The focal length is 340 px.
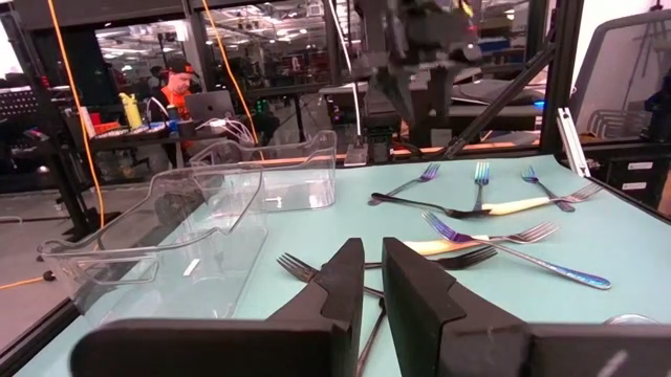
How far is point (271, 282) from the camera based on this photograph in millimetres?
411

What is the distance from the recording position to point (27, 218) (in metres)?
3.158

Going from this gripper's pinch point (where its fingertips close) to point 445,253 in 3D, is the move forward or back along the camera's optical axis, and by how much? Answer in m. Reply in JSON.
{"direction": "forward", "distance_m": 0.319}

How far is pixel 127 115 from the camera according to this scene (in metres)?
2.444

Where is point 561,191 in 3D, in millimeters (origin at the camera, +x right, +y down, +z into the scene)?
(376, -2, 569)

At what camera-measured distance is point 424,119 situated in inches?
42.52

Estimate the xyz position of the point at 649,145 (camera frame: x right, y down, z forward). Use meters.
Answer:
(0.647, -0.098, 0.699)

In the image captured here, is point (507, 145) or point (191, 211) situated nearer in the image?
point (191, 211)

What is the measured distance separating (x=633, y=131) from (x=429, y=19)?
66.6 cm

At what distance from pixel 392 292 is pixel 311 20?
3.778 m

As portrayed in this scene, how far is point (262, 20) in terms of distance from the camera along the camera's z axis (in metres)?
3.373

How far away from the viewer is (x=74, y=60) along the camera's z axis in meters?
3.398

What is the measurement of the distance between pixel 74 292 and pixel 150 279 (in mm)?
93

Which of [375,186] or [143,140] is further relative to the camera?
[143,140]

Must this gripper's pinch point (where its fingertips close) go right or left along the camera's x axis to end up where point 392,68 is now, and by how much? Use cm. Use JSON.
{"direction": "right", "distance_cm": 6.0}

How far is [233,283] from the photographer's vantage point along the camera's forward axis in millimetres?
390

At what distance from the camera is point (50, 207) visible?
333.5cm

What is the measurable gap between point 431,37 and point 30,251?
10.751ft

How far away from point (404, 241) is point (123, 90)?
13.026 ft

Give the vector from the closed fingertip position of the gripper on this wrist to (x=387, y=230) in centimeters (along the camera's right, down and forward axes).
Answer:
(6.2, 3.8, 39.4)

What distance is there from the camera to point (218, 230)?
1.069 feet

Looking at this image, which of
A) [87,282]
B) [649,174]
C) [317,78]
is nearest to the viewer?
[87,282]

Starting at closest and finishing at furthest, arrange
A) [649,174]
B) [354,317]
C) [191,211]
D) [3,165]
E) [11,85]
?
[354,317]
[191,211]
[649,174]
[11,85]
[3,165]

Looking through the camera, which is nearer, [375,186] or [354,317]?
[354,317]

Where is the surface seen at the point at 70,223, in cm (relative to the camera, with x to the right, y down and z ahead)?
(-235.3, 27.7, 294.7)

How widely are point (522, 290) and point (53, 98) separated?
2530 millimetres

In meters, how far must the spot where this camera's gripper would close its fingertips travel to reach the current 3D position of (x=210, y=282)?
0.273
